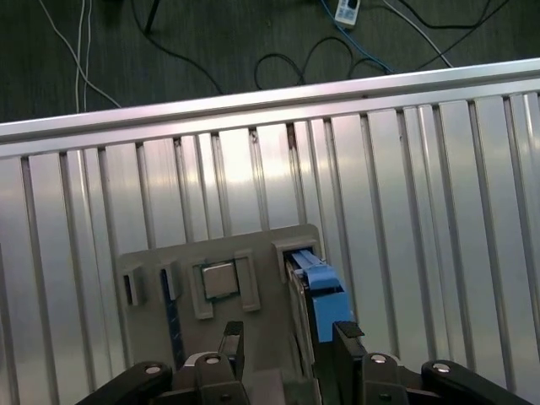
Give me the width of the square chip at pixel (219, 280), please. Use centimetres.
3.1
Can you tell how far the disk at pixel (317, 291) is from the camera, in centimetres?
19.5
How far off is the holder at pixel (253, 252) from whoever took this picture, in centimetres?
34.2
